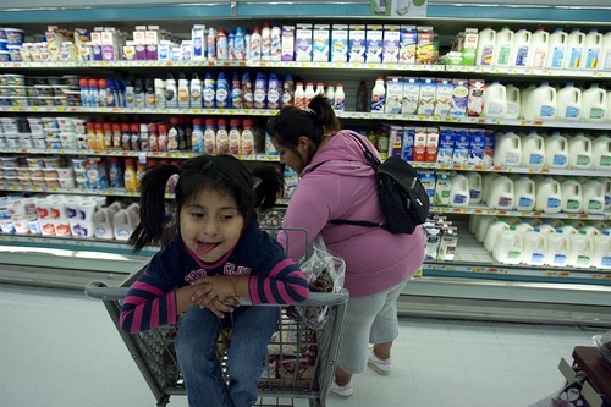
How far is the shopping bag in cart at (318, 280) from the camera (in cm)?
113.0
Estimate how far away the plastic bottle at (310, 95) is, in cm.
265.4
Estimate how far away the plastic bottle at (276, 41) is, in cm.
256.2
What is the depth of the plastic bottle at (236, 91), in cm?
271.7
